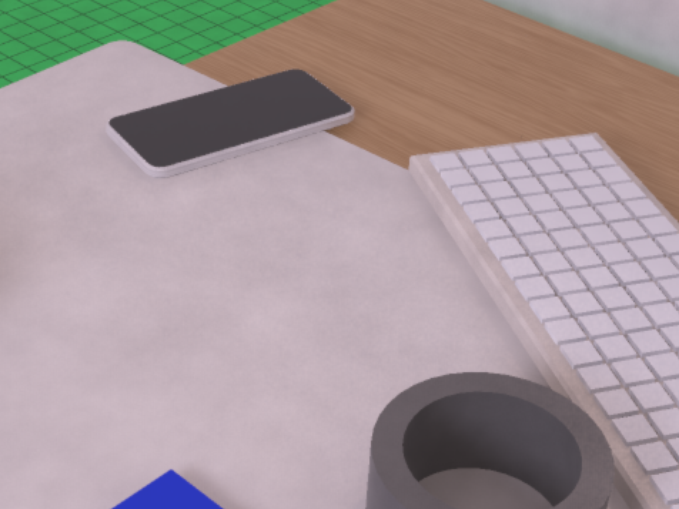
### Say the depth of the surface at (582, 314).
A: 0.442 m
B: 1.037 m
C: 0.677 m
C

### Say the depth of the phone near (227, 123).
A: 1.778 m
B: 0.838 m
B

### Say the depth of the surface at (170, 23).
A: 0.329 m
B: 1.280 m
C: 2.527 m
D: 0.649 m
C

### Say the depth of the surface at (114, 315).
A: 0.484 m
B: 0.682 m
B

